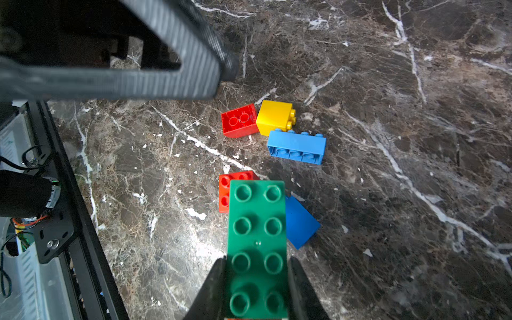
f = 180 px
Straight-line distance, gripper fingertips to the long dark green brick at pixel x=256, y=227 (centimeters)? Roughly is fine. 2
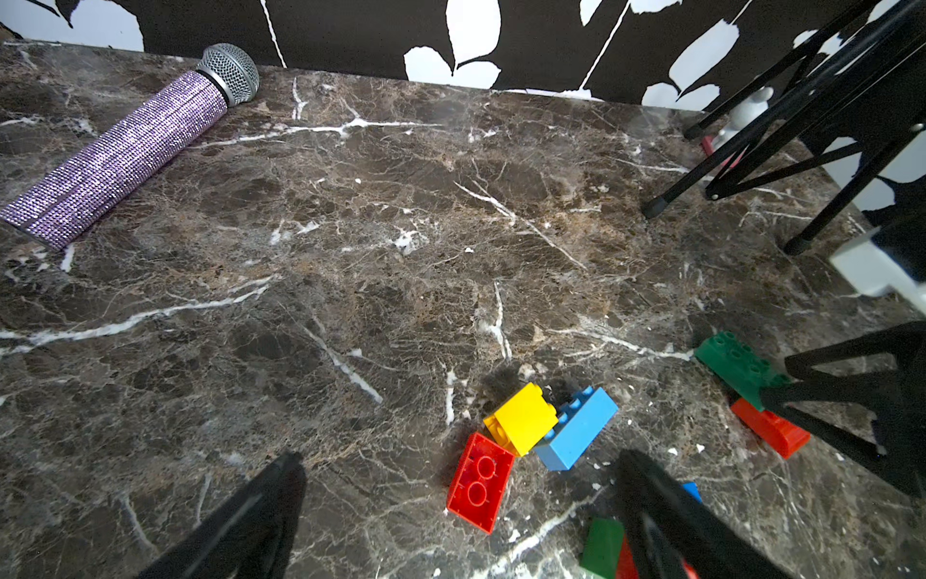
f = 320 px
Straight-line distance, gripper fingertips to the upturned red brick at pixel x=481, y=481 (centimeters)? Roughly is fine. 15
